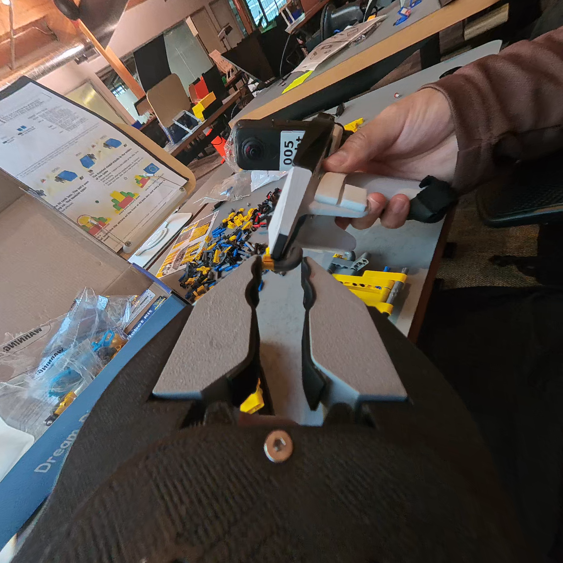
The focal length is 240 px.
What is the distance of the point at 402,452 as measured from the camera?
4.9 cm

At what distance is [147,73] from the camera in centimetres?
155.7

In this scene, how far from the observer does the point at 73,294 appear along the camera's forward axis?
1.447 ft

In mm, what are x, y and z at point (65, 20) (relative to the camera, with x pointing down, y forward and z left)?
(-5060, 4582, 4190)

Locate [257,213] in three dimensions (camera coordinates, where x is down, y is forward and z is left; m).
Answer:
(-0.132, 0.461, 0.048)

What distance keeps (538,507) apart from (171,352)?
27.5cm

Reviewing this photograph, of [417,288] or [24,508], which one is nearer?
[417,288]

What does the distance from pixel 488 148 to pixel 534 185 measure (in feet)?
0.27

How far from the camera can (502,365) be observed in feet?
0.70

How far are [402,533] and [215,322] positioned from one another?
7.0 cm

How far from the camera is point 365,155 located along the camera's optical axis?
0.579 ft

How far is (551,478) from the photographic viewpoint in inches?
6.60

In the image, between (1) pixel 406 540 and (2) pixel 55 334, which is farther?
(2) pixel 55 334

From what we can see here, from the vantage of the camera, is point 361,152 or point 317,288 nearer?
point 317,288

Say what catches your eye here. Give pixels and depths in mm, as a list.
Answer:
- grey tabletop [393,243]: 255 mm
- open cardboard box [45,249]: 438 mm
- yellow beam assembly [371,286]: 218 mm

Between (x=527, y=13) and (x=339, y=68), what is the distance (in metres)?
1.61

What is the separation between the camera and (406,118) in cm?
17.5

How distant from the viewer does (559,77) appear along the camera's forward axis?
0.535 ft
